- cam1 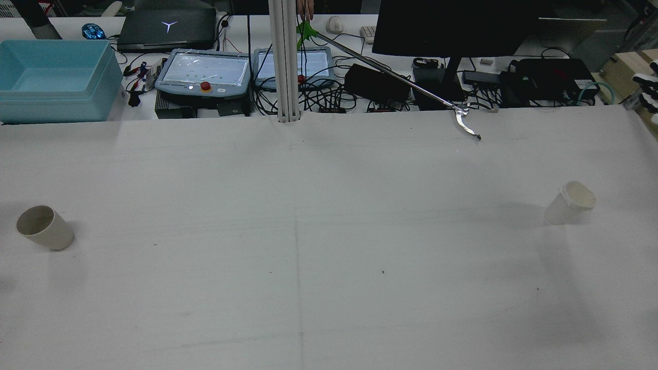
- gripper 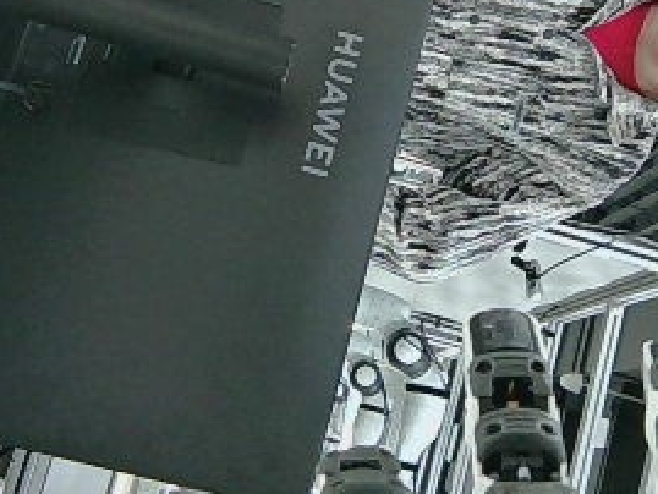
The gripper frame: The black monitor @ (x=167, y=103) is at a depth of 778 mm.
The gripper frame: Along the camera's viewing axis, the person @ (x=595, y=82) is 1504 mm out.
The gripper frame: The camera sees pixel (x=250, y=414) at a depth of 733 mm.
